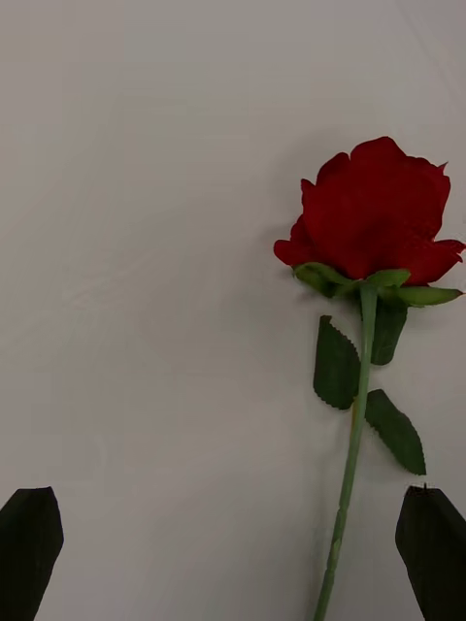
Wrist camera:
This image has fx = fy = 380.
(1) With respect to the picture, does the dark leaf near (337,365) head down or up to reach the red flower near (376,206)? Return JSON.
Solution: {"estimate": "up"}
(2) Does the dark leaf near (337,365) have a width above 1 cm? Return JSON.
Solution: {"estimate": true}
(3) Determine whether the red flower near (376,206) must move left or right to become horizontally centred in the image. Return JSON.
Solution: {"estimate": "left"}
